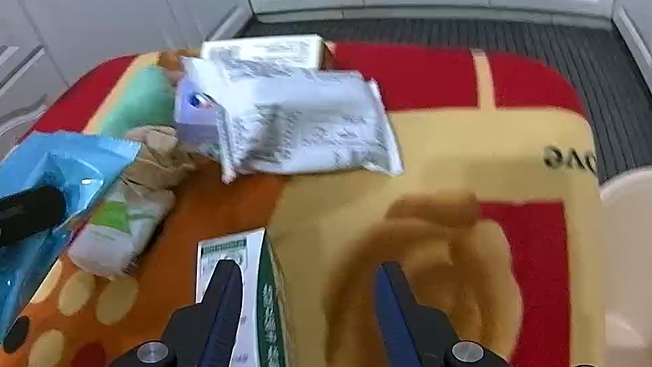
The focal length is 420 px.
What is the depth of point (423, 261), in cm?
21.6
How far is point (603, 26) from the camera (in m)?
1.123
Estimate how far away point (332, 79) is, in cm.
26.4
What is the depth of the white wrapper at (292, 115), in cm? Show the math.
Physical size ≈ 6.7 cm
Edge pixels: (290, 66), (295, 173)
Size in pixels = sqrt((295 - 290)^2 + (173 - 66)^2) = 107 px
Distance = focal length * physical size / size in pixels = 420 * 6.7 / 107 = 26.3 cm
